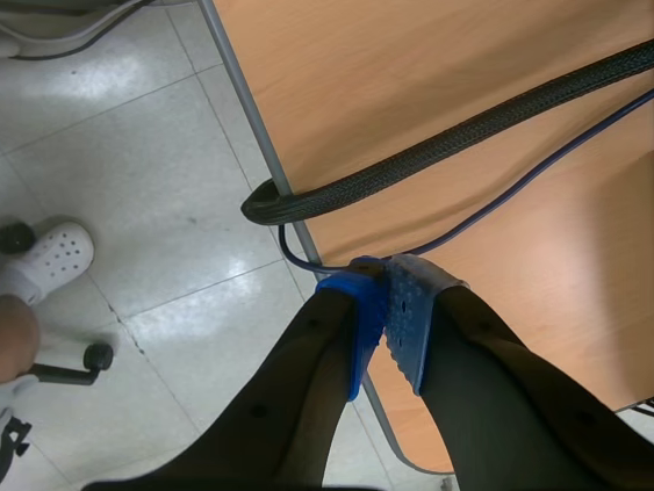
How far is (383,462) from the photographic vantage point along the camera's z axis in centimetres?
131.0

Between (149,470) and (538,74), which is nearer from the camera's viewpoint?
(538,74)

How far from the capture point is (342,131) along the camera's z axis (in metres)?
0.270

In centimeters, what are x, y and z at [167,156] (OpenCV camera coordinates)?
(-32.8, -18.4, 95.9)

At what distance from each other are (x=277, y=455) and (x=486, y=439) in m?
0.042

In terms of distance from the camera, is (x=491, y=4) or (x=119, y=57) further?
(x=119, y=57)

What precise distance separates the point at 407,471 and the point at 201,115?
113.3cm

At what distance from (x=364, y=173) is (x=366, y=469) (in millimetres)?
1280

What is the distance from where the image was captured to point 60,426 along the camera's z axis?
1.231 meters

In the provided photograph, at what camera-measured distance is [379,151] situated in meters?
0.276

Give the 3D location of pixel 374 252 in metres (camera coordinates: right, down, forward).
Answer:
(0.032, 0.005, 0.302)

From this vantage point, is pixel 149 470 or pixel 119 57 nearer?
pixel 119 57

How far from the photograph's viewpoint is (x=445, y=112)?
268mm

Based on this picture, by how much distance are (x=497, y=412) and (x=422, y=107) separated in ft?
0.724

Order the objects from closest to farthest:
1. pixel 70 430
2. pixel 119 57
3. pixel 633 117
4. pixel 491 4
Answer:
pixel 491 4 → pixel 633 117 → pixel 119 57 → pixel 70 430

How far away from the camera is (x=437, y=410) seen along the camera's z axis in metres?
0.105

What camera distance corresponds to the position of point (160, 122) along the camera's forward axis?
36.70 inches

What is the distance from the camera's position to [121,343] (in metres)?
1.133

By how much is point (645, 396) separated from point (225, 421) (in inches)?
16.88

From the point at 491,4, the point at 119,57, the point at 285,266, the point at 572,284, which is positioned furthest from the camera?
the point at 285,266

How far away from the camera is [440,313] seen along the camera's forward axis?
10.0 centimetres

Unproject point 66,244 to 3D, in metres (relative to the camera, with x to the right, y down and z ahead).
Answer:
(-0.536, -0.002, 0.957)

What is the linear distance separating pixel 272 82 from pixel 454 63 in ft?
0.339
